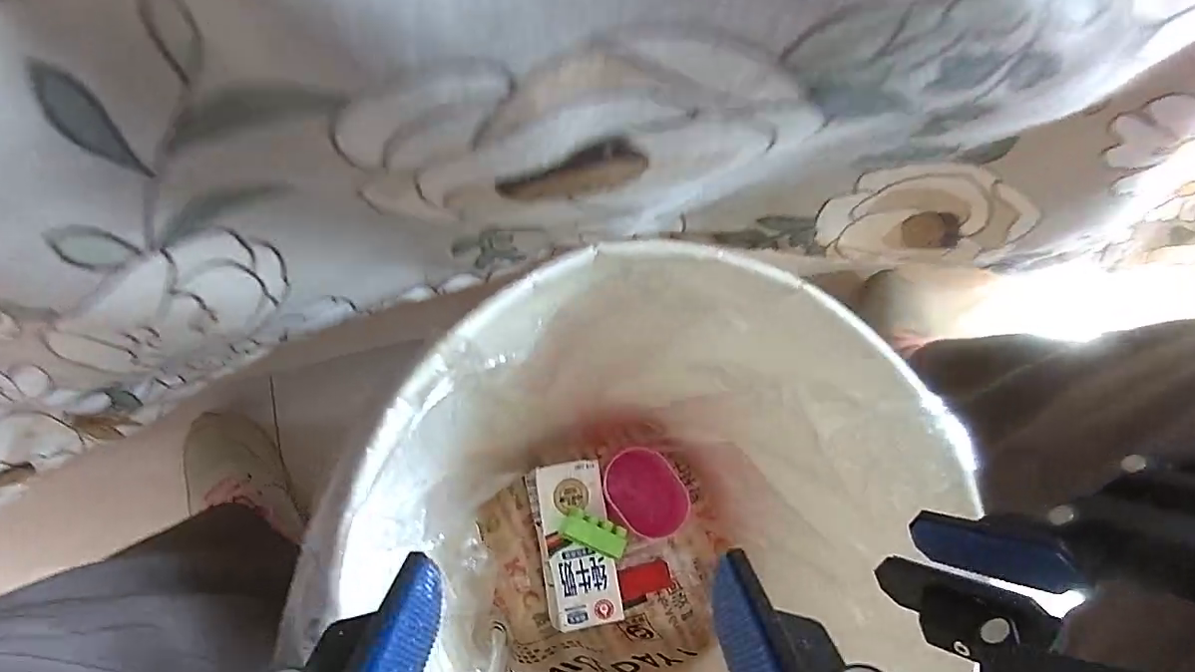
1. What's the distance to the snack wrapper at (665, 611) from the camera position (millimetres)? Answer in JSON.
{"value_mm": 421}
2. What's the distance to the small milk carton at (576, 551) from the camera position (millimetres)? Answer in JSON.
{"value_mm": 421}
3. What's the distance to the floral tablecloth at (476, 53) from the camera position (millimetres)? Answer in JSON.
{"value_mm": 61}
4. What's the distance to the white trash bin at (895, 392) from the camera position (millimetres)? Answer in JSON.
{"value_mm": 214}
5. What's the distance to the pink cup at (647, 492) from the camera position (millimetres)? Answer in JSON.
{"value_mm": 428}
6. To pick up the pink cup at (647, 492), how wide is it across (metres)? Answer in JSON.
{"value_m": 0.069}
